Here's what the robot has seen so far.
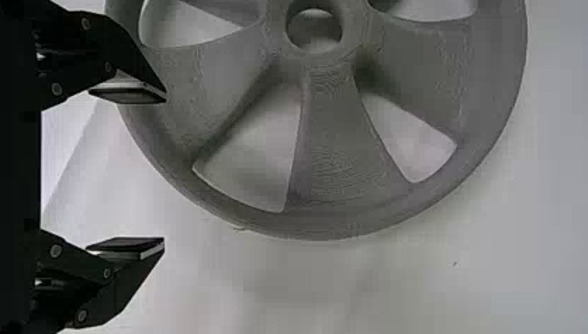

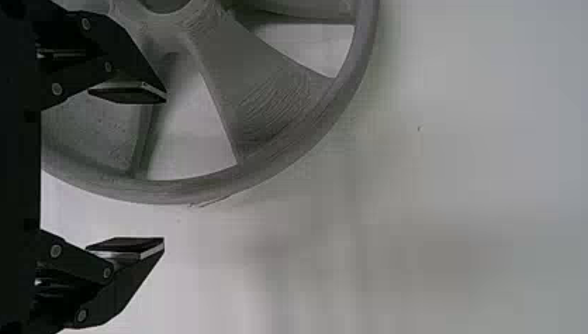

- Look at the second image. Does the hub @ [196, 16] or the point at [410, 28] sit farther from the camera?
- The point at [410, 28].
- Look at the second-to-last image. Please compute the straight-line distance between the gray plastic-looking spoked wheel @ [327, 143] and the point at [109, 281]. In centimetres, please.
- Approximately 15.7 cm.
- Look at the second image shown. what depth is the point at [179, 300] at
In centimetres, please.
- Approximately 22.9 cm.
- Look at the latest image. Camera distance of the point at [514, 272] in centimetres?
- Approximately 22.4 cm.
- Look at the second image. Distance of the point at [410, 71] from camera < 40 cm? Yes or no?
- Yes.
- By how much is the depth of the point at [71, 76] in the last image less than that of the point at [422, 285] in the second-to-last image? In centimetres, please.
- 13.4 cm.
